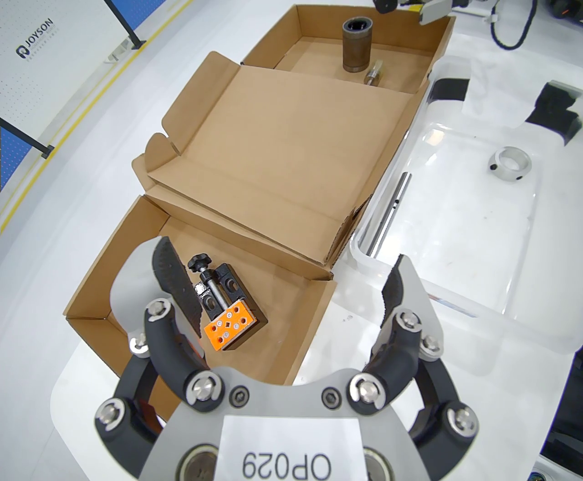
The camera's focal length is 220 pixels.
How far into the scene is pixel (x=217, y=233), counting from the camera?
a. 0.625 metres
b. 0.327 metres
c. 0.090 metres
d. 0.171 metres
b
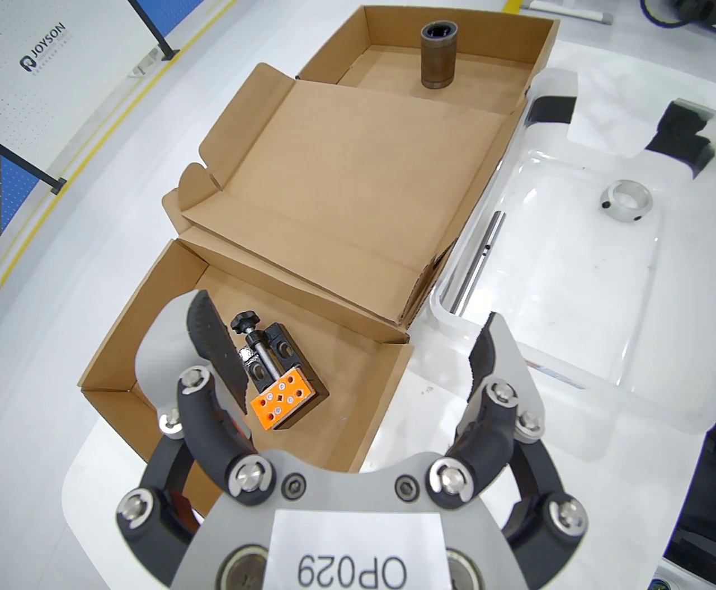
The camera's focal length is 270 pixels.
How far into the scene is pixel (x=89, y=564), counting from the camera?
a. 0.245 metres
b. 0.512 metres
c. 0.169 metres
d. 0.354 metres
d
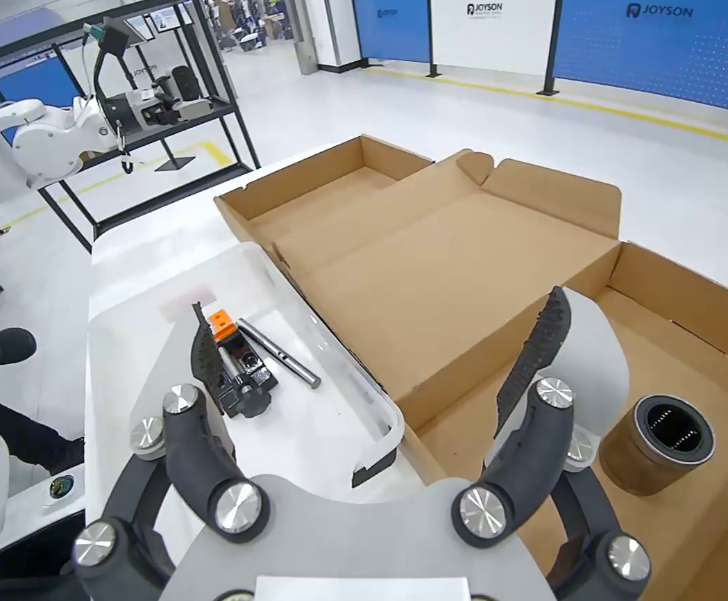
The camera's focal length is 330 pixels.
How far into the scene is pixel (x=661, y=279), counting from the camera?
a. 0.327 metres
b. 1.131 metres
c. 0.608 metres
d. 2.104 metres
a
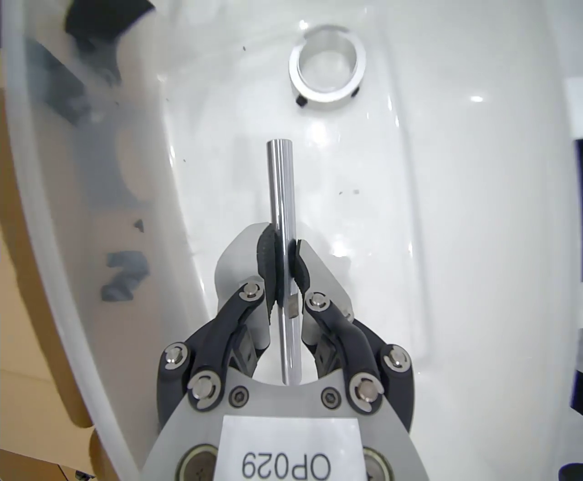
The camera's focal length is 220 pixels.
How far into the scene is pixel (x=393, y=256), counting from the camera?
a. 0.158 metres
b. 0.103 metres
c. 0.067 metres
a
